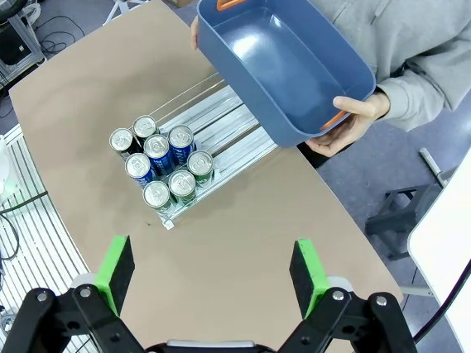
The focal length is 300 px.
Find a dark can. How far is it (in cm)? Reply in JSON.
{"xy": [180, 135], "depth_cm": 59.7}
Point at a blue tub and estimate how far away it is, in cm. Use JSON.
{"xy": [276, 50], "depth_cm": 54.8}
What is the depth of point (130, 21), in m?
0.870
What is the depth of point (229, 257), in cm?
65.8
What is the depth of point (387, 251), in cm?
152.8
